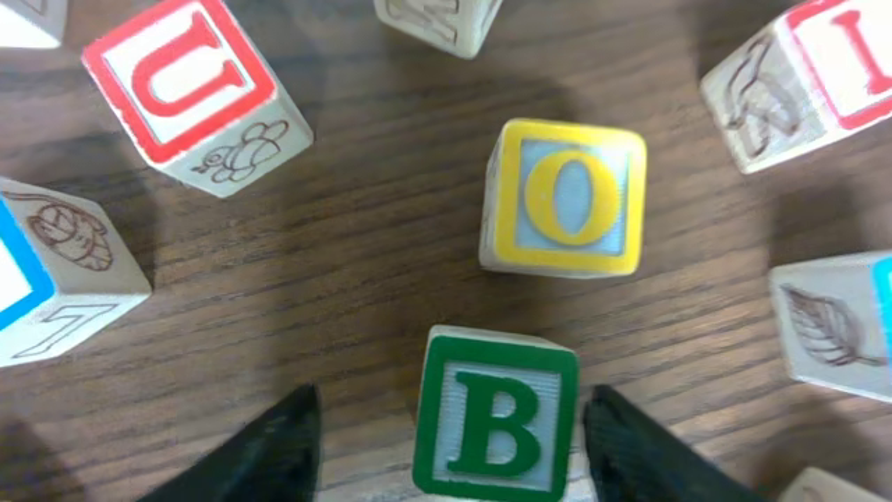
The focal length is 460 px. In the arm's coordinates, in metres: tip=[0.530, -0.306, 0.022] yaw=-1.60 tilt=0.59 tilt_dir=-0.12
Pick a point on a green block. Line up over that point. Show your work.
Green block: pixel (499, 384)
Where the gripper would land: (445, 411)
Error right in the image ≈ 0.010 m
Error up in the image ≈ 0.007 m
Image right, in the arm's axes = (cos(yaw), sin(yaw)) = (cos(-1.60), sin(-1.60)) = (-0.029, -1.000)
Image up, in the arm's axes = (-sin(yaw), cos(yaw)) = (1.000, -0.029)
Move = error right × image right + error up × image up = 0.010 × (-0.029, -1.000) + 0.007 × (1.000, -0.029) = (0.007, -0.010) m
Goal = tip + move = (0.530, -0.306) + (0.007, -0.010) = (0.537, -0.316) m
Distance to move = √(0.007² + (-0.010)²) = 0.012 m
Lined up before moving (within 0.02 m)? 0.012 < 0.02, so yes
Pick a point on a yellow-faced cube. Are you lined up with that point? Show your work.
Yellow-faced cube: pixel (567, 168)
Where the gripper would land: (445, 411)
Error right in the image ≈ 0.024 m
Error up in the image ≈ 0.051 m
Image right, in the arm's axes = (cos(yaw), sin(yaw)) = (cos(-1.60), sin(-1.60)) = (-0.029, -1.000)
Image up, in the arm's axes = (-sin(yaw), cos(yaw)) = (1.000, -0.029)
Move = error right × image right + error up × image up = 0.024 × (-0.029, -1.000) + 0.051 × (1.000, -0.029) = (0.050, -0.025) m
Goal = tip + move = (0.530, -0.306) + (0.050, -0.025) = (0.580, -0.331) m
Distance to move = √(0.050² + (-0.025)²) = 0.056 m
Lined up (within 0.02 m)? 0.056 ≥ 0.02, so no
